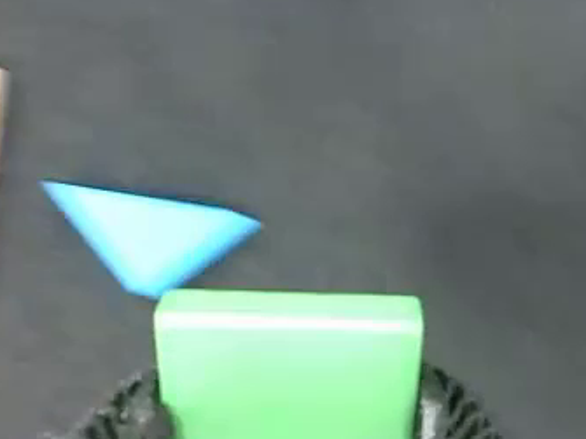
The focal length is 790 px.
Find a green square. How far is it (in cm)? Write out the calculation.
Position in the image: (287, 418)
Endpoints: (164, 404), (416, 412)
Apparent size = sqrt((416 - 164)^2 + (412 - 404)^2) = 252 px
Real size ≈ 3.8 cm
Depth = focal length * real size / apparent size = 790 * 3.8 / 252 = 11.9 cm
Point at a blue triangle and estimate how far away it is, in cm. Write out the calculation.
Position in the image: (151, 233)
Endpoints: (137, 294), (152, 197)
Apparent size = sqrt((152 - 137)^2 + (294 - 197)^2) = 98 px
Real size ≈ 2.5 cm
Depth = focal length * real size / apparent size = 790 * 2.5 / 98 = 20.2 cm
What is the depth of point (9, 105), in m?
0.201
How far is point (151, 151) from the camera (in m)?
0.207
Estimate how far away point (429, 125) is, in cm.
21.8
